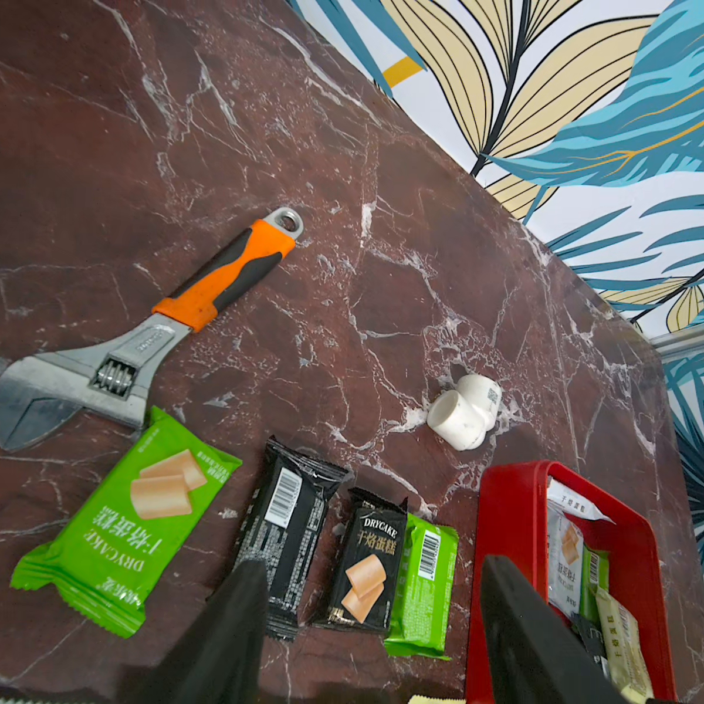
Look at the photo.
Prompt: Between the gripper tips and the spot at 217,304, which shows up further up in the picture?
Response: The spot at 217,304.

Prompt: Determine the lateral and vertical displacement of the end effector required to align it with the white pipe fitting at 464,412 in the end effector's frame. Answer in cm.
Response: 7.0 cm to the right and 8.6 cm down.

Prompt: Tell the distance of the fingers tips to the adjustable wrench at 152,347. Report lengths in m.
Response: 0.165 m.

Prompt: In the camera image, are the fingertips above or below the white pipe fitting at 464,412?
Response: Below.

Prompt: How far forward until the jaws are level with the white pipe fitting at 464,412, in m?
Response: 0.185 m.

